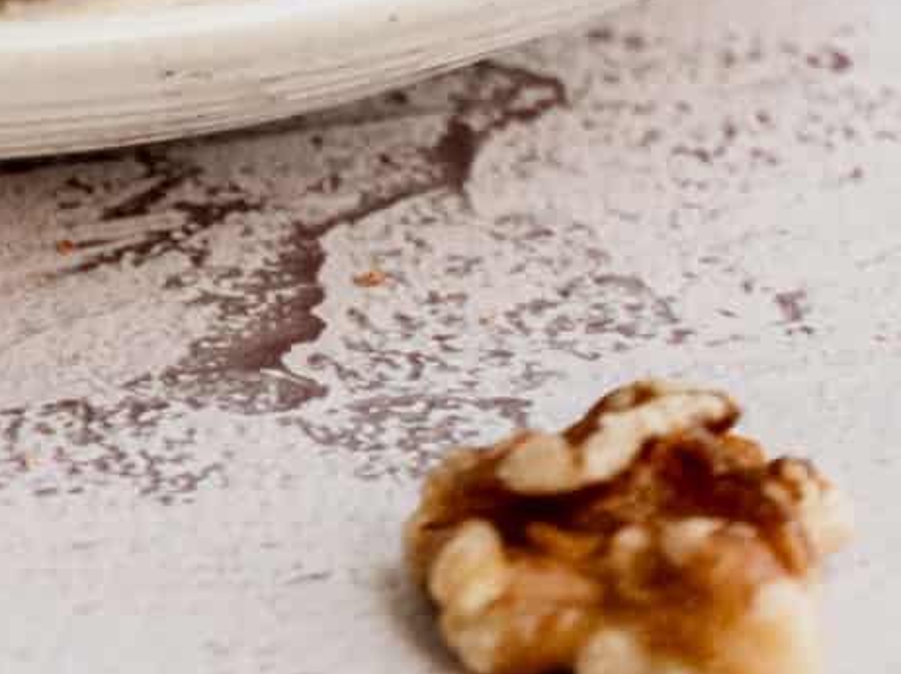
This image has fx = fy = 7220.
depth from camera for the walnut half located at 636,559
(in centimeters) approximately 40.1 centimeters
